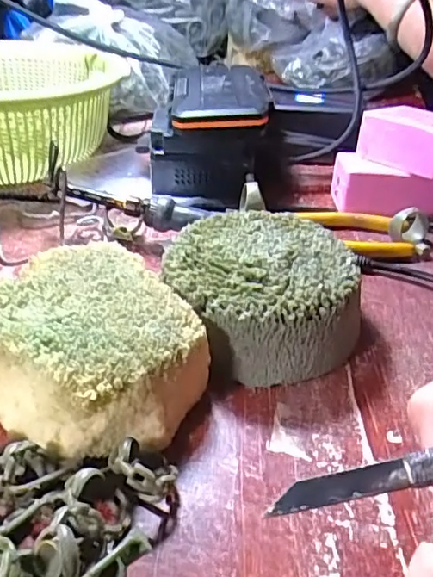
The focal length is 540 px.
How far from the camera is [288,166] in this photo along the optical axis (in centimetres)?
43.4

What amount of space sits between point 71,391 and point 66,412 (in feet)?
0.033

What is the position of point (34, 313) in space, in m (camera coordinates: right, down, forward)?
(-0.083, 0.012, 0.246)

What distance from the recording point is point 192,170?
41.4 centimetres

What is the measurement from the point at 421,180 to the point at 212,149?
14.8 centimetres

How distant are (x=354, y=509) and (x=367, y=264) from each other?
6.87 inches

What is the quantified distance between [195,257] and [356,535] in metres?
0.148

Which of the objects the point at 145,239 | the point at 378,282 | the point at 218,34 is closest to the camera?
the point at 378,282

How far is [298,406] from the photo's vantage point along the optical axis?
258 millimetres

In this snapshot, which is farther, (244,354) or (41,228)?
(41,228)

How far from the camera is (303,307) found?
0.253 m

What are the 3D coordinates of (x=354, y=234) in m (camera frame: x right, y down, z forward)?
(0.099, -0.038, 0.395)

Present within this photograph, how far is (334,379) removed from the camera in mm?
272

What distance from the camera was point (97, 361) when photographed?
22.1cm

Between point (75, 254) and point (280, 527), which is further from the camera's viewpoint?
point (75, 254)

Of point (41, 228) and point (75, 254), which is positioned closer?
point (75, 254)

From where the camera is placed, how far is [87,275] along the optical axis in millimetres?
270

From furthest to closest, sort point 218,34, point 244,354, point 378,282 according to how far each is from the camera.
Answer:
point 218,34
point 378,282
point 244,354

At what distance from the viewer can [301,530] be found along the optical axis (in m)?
0.207

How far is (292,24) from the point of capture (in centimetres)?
61.8

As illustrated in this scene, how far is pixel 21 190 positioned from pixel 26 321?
0.699 ft

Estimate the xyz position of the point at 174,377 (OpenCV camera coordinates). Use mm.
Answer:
(-18, 38, 232)

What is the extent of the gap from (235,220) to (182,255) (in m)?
0.045
